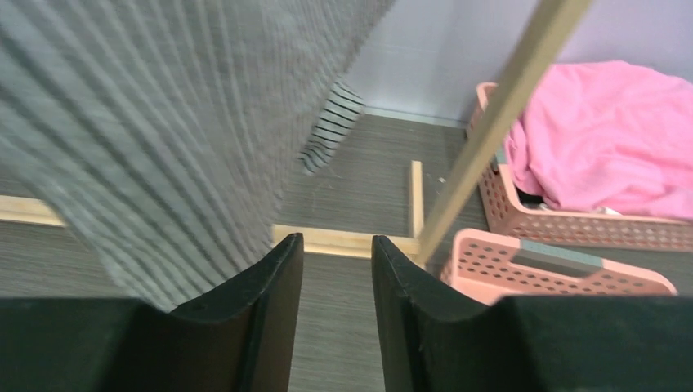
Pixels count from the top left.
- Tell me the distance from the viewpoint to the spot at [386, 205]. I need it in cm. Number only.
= 45.8
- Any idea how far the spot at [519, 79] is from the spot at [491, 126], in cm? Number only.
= 3.6
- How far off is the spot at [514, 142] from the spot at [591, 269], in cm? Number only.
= 16.0
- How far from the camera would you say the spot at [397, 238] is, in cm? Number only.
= 37.9
